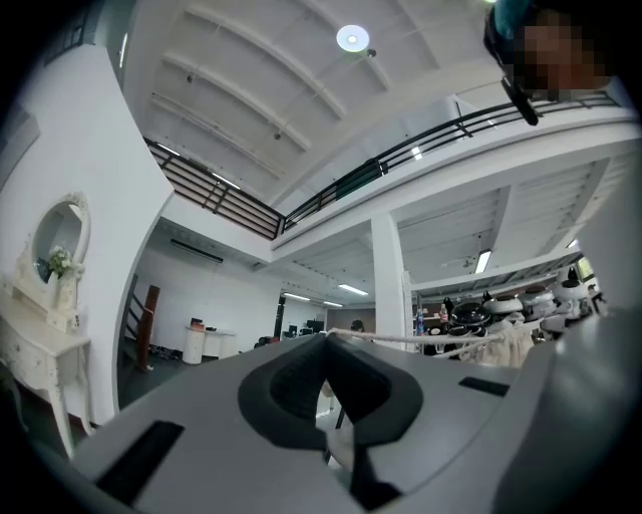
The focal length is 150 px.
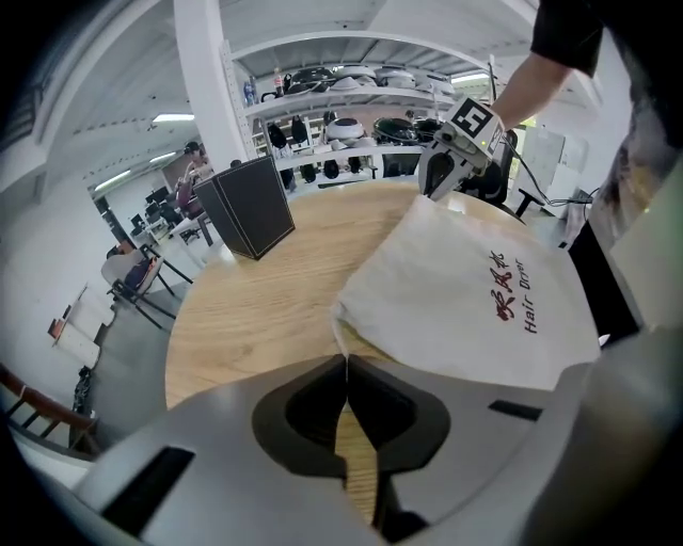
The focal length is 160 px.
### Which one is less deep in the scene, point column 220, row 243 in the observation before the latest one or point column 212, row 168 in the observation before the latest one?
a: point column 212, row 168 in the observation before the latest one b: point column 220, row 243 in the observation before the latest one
b

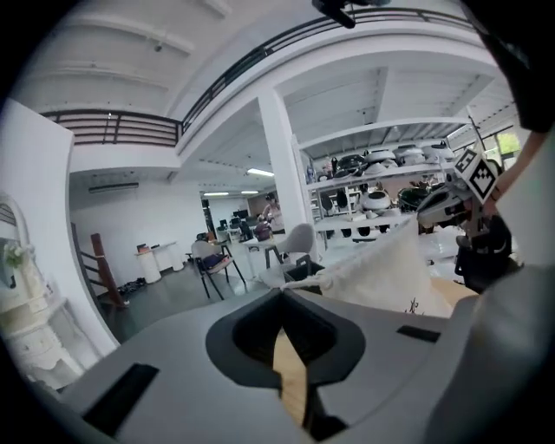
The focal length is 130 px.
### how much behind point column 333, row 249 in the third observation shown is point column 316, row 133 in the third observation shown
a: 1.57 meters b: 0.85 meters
b

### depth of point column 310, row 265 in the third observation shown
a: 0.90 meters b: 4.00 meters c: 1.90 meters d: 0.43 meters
a

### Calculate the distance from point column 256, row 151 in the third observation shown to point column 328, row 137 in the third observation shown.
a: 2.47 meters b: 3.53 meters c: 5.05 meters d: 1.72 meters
a

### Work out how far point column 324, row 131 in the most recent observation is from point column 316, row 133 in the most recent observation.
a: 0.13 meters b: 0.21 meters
b

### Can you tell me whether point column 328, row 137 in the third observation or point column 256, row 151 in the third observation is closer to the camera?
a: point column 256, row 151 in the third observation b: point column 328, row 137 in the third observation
b

